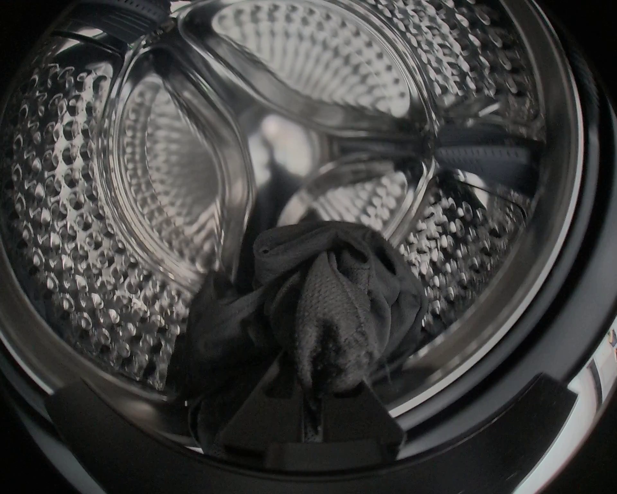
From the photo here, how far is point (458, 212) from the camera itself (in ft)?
0.641

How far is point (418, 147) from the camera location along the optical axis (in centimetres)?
21.2

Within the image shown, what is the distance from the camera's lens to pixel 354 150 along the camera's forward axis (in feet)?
0.614

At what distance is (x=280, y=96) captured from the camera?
0.134m

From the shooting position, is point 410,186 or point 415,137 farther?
point 410,186

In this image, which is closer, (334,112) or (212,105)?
(212,105)

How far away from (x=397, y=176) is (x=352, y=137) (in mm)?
110

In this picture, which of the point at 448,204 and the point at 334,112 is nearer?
the point at 334,112

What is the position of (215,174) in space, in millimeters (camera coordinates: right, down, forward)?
(-107, -83, 168)

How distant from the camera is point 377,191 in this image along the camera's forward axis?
0.243m

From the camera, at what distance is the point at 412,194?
0.260 m

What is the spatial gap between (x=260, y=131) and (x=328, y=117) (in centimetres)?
7.7

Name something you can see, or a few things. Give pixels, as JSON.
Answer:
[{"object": "drum", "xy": [161, 180]}, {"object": "bunched dark garment", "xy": [335, 303]}]

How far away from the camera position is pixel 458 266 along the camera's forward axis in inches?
7.39

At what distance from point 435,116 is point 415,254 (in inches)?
9.29

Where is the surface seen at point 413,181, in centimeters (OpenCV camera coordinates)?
(18.3, -11.3, 24.8)

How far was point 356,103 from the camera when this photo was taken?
162 millimetres

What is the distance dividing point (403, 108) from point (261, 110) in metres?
0.208
